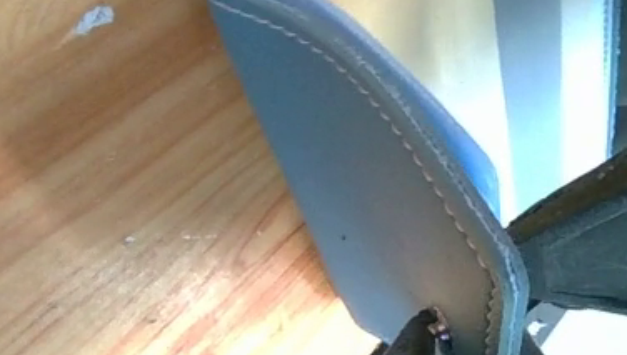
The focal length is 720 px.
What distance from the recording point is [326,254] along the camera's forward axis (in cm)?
16.7

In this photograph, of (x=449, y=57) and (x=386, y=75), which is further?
(x=449, y=57)

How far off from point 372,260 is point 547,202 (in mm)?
40

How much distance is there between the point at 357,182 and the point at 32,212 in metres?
0.051

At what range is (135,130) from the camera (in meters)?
0.132

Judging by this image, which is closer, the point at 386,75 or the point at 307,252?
the point at 386,75

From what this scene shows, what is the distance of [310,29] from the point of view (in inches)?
4.24

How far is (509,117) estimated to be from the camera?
157mm

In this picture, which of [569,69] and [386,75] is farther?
[569,69]

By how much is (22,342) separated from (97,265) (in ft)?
0.056

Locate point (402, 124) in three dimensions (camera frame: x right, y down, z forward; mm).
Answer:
(13, -8, 103)

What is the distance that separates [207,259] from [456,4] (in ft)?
0.235

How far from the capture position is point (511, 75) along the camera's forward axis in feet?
0.488

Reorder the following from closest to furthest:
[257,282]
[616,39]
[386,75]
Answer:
1. [386,75]
2. [616,39]
3. [257,282]

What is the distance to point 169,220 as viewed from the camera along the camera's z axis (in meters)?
0.144

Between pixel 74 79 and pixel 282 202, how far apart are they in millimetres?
57

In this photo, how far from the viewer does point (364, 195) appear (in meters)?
0.128

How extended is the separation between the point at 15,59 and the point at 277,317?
0.296ft

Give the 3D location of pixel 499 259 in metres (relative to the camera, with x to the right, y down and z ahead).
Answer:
(0.026, 0.011, 0.099)

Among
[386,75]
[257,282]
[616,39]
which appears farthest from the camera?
[257,282]

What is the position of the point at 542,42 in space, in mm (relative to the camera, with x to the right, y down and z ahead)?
(46, -28, 143)

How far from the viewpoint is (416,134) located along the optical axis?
0.102 metres

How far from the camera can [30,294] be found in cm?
13.0
